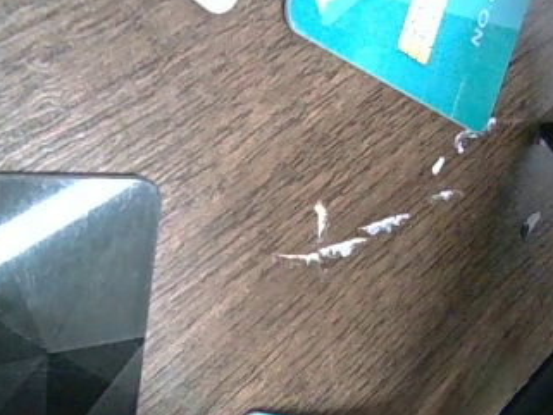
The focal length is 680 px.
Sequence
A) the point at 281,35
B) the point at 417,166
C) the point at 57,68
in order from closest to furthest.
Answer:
the point at 57,68 < the point at 281,35 < the point at 417,166

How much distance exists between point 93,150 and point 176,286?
0.068 feet

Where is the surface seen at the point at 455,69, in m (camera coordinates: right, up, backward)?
(0.028, 0.021, -0.111)

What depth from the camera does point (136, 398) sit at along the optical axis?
8.0cm

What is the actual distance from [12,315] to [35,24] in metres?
0.03

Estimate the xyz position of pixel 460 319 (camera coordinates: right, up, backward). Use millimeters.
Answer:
(37, -23, -137)

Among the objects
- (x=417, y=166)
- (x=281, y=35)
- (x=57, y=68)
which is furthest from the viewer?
(x=417, y=166)

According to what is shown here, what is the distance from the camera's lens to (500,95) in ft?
0.41

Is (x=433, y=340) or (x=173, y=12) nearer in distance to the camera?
(x=173, y=12)

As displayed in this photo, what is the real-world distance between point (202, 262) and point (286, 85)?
0.080 feet

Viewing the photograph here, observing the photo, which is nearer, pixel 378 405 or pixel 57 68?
pixel 57 68

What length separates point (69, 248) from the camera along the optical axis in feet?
0.23

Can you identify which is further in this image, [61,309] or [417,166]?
[417,166]

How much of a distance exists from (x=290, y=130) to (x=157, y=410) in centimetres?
4.0

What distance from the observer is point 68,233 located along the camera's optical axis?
6.8 cm

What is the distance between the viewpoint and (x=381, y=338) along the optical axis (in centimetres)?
11.7

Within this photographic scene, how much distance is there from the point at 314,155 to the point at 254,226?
0.01 m

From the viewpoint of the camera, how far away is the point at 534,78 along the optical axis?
13.1 cm

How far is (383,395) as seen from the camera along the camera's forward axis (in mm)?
123

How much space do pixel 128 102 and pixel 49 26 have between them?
0.01 metres

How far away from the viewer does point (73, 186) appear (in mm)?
67

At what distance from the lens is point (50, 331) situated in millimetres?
69

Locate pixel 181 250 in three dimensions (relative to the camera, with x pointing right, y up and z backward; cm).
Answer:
(-1.1, -0.5, -8.0)
